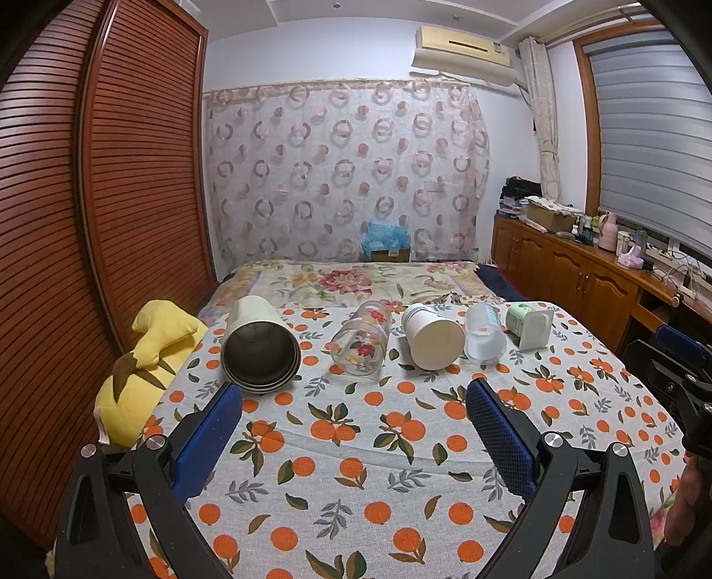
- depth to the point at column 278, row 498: 17.4 cm
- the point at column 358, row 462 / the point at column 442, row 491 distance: 7.9 cm
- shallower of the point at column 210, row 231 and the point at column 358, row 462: the point at column 358, row 462
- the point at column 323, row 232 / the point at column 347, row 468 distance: 210.2 cm
